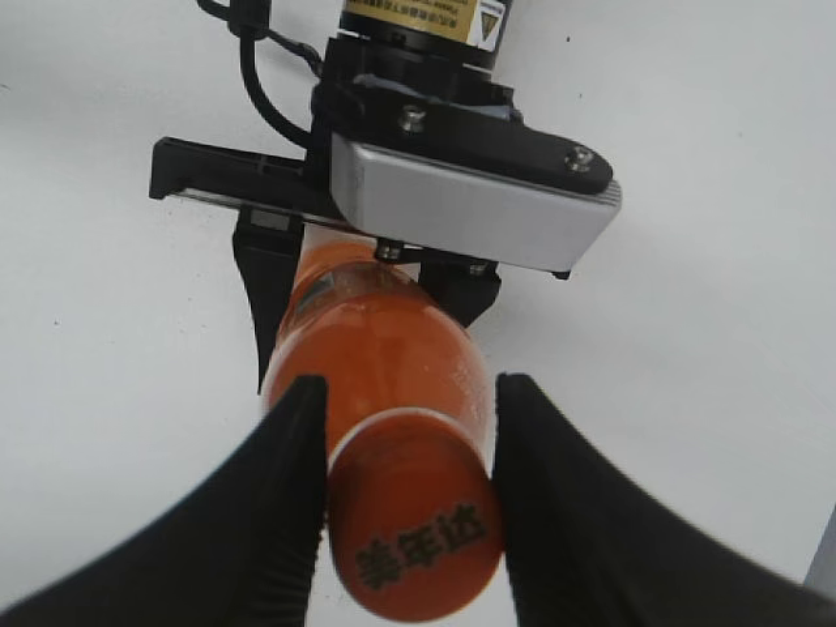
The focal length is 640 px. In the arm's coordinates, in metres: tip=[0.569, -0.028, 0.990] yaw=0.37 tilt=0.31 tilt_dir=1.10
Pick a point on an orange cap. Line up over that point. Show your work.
Orange cap: at (413, 510)
Spot straight below the gripper: (415, 423)
Offset right in the picture ≈ -0.006 m
Offset up in the picture ≈ -0.003 m
Picture right, in the arm's axes = (cos(yaw), sin(yaw)) = (cos(0.37), sin(0.37)) = (0.932, 0.362)
Picture up, in the arm's axes = (-sin(yaw), cos(yaw)) = (-0.362, 0.932)
Move = offset right × picture right + offset up × picture up = -0.006 × (0.932, 0.362) + (-0.003) × (-0.362, 0.932) = (-0.005, -0.005) m
Target = tip + move = (0.569, -0.028) + (-0.005, -0.005) = (0.564, -0.033) m
Distance to move = √((-0.005)² + (-0.005)²) = 0.007 m
Lined up already (within 0.02 m)? 0.007 < 0.02, so yes
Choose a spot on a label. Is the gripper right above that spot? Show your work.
Label: at (472, 22)
Spot straight below the gripper: (415, 423)
Offset right in the picture ≈ 0.039 m
Offset up in the picture ≈ 0.087 m
Picture right, in the arm's axes = (cos(yaw), sin(yaw)) = (cos(0.37), sin(0.37)) = (0.932, 0.362)
Picture up, in the arm's axes = (-sin(yaw), cos(yaw)) = (-0.362, 0.932)
Move = offset right × picture right + offset up × picture up = 0.039 × (0.932, 0.362) + 0.087 × (-0.362, 0.932) = (0.005, 0.095) m
Target = tip + move = (0.569, -0.028) + (0.005, 0.095) = (0.574, 0.067) m
Distance to move = √(0.005² + 0.095²) = 0.095 m
Lined up (within 0.02 m)? 0.095 ≥ 0.02, so no
